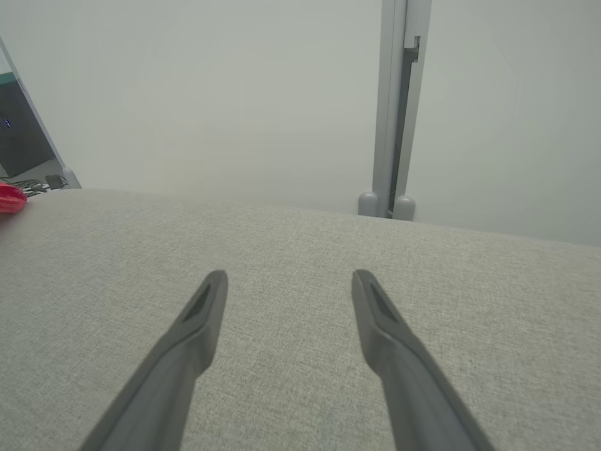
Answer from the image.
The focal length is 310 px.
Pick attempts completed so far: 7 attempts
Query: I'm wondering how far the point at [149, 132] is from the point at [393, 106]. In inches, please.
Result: 23.4 in.
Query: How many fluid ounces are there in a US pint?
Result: 16 fluid ounces
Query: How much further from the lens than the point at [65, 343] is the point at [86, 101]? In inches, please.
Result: 24.2 in.
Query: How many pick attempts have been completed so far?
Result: 7 pick attempts have been completed so far.
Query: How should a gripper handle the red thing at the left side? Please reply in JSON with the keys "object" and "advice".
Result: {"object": "red item at the left edge", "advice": "Bring it fully into view first, then close the fingers slowly and grip it gently, since it is only partly visible."}
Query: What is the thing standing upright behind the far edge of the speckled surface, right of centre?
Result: It is a pair of grey upright posts with a dark gap between them.
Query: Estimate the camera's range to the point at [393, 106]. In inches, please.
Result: 22.2 in.
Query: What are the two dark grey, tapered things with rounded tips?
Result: They are the two fingers of the gripper.
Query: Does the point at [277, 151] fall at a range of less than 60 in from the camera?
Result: Yep.
